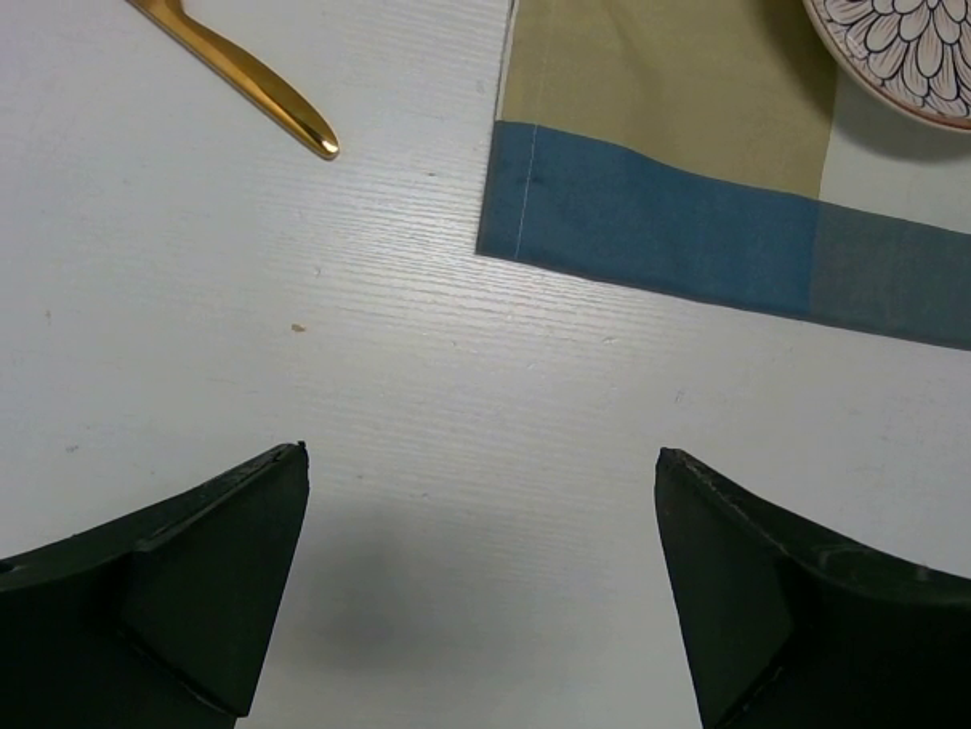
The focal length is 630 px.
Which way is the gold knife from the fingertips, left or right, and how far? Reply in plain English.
In the left-right direction, the gold knife is displaced from the claw by 122 millimeters left.
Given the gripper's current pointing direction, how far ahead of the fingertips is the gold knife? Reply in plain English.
To be level with the gold knife, the gripper must still advance 228 millimeters.
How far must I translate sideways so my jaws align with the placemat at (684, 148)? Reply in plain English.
The left-right offset of the placemat with respect to the end effector is 100 millimeters right.
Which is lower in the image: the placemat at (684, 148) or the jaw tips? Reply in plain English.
In the image, the jaw tips appear lower than the placemat at (684, 148).
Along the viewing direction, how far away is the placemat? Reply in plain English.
Along the camera's viewing axis, the placemat is 329 millimeters out.
